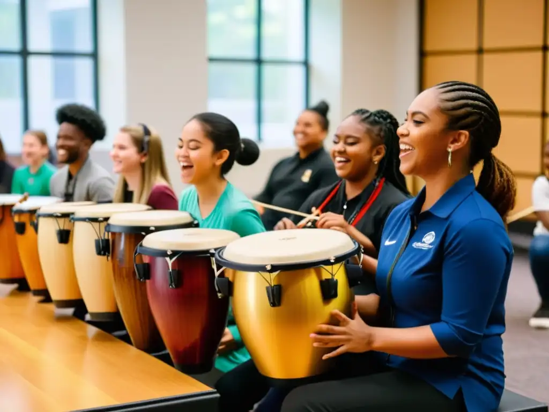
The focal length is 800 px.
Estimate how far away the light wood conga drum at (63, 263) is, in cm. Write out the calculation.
Endpoints: (69, 202), (56, 307)
Real span ~ 39.5 cm
Span in pixels = sqrt((69 - 56)**2 + (307 - 202)**2) = 106 px
Distance = focal length * real span / span in pixels = 800 * 39.5 / 106 = 298.1 cm
